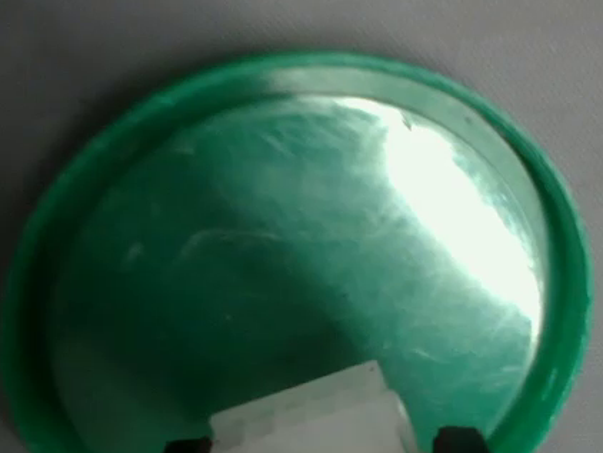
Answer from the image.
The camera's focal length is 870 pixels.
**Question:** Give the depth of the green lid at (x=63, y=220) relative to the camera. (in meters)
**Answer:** 0.133 meters or so.

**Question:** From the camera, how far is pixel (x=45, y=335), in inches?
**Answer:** Somewhere near 5.5 inches.

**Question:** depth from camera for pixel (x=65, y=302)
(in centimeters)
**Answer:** Looks like 13.8 centimeters.

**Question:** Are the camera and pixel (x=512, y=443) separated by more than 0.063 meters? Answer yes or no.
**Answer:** Yes

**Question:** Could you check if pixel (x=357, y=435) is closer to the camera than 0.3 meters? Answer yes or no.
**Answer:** Yes

